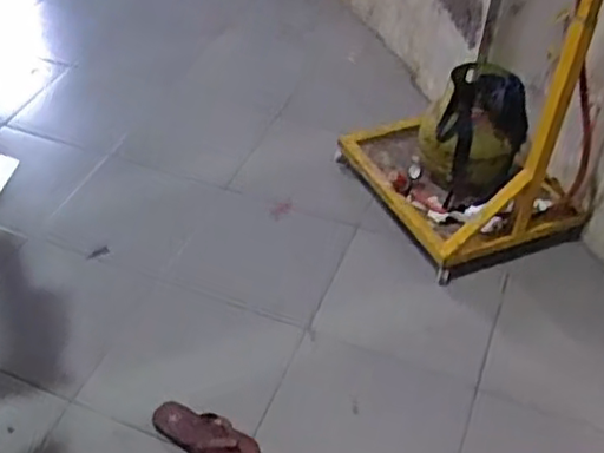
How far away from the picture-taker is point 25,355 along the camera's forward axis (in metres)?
1.694

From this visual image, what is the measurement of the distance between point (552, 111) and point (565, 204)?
0.352m

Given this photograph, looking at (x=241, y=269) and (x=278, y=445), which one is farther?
(x=241, y=269)

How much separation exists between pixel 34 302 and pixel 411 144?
1.099 metres

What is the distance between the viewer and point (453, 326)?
185.0cm

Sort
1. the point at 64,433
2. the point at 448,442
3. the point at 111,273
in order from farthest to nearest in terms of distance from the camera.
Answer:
the point at 111,273 → the point at 448,442 → the point at 64,433

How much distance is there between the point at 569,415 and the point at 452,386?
27.0 centimetres

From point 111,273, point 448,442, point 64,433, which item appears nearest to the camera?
point 64,433

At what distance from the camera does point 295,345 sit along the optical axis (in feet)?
5.717

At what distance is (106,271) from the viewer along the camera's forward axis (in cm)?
198.7

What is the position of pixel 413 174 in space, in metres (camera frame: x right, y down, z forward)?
(0.283, -0.137, 2.053)

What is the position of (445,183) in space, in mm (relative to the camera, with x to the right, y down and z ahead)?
(369, -114, 2085)

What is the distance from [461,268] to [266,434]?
0.655 metres

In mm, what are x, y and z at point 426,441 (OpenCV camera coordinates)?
(266, 470, 1752)

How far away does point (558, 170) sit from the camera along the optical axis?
1.949 metres

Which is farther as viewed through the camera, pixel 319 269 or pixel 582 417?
pixel 319 269

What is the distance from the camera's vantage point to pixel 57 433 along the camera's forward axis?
1.594 meters

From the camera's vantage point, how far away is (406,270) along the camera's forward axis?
77.82 inches

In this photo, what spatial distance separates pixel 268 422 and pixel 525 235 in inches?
31.38

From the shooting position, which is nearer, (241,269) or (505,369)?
(505,369)

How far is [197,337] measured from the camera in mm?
1744

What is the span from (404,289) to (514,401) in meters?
0.348

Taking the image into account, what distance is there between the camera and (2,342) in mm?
1688
